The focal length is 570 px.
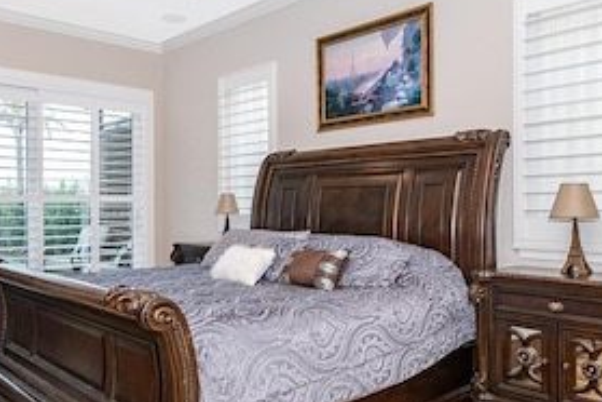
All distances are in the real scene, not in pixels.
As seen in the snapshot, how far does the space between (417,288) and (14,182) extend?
4.00 metres

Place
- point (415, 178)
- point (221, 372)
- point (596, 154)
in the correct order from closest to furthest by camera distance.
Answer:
point (221, 372)
point (596, 154)
point (415, 178)

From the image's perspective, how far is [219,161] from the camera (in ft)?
18.4

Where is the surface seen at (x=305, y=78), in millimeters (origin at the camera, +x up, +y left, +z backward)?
(1035, -15, -4806)

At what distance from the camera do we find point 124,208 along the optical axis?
6.08 m

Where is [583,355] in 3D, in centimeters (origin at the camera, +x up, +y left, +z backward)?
(-73, -134, -289)

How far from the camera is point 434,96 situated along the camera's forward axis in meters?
3.95

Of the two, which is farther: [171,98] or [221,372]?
[171,98]

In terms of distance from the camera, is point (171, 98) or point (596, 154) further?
point (171, 98)

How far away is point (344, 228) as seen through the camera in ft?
13.5

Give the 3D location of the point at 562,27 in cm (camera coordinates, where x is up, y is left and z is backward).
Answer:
(99, -146, -336)

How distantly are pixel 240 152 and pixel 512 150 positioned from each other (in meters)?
2.60

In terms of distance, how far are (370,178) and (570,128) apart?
1284 mm

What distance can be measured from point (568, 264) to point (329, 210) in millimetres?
1689

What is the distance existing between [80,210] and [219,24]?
235 cm

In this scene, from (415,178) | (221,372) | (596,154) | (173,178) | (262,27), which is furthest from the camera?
(173,178)

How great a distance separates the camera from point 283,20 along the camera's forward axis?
4.99 metres

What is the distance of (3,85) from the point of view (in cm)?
512

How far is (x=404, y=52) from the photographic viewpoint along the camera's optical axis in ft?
13.4

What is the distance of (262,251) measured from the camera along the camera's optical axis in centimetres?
358

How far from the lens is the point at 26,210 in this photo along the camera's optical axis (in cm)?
530

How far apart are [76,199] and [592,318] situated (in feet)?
15.3

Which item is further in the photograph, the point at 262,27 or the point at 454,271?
the point at 262,27
